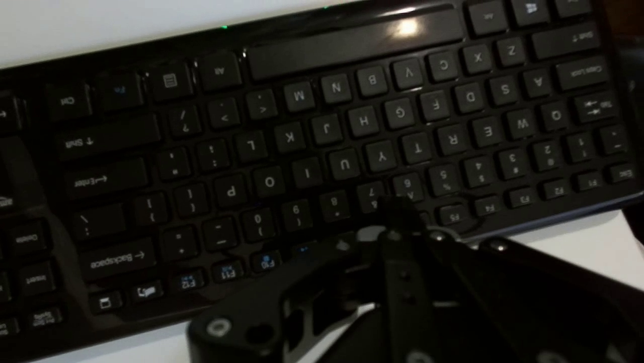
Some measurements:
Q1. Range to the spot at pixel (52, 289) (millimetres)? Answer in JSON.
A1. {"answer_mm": 169}

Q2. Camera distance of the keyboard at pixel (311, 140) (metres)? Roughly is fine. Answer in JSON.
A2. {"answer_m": 0.18}

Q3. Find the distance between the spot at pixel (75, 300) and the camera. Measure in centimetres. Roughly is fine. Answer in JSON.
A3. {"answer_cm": 17}

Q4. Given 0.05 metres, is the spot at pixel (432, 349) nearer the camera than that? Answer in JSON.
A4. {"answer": false}

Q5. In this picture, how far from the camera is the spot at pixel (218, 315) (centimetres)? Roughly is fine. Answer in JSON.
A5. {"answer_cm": 9}

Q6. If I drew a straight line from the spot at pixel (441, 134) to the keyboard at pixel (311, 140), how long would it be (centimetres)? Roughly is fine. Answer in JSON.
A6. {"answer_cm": 7}

